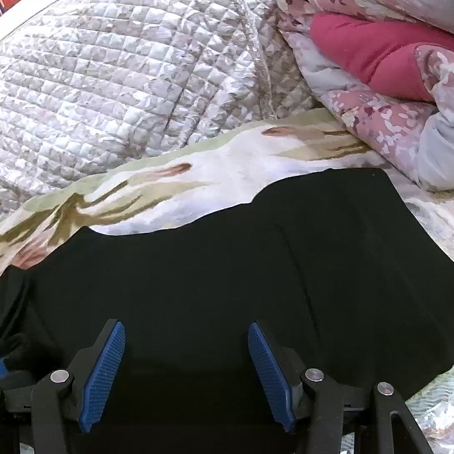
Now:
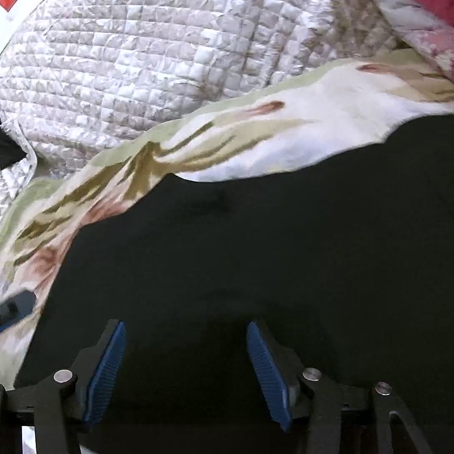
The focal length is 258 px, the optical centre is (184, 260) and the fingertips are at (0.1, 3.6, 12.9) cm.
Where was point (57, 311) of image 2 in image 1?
out of view
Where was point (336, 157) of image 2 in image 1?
[209, 217]
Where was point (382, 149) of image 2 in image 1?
[247, 208]
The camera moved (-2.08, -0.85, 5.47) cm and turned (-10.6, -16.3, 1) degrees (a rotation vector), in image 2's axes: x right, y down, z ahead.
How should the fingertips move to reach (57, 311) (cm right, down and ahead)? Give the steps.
In image 1: out of view, so can't triangulate
Estimated depth ≈ 20.7 cm
Right of the camera ≈ -11.3 cm
Down from the camera ≈ 4.5 cm
From the fingertips = (right, down, depth) − fingertips = (-11.3, 4.5, 20.7) − (0.1, 3.6, 12.9) = (-11.4, 0.9, 7.8) cm
Between the fingers? no
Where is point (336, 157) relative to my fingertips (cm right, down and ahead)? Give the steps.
In image 1: (209, 217)
Lens distortion: too large to triangulate
Estimated depth ≈ 14.1 cm
Right of the camera ≈ 10.2 cm
Down from the camera ≈ -6.9 cm
From the fingertips = (right, down, depth) − fingertips = (10.2, -6.9, 14.1) − (0.1, 3.6, 12.9) = (10.1, -10.5, 1.2) cm
Between the fingers? no
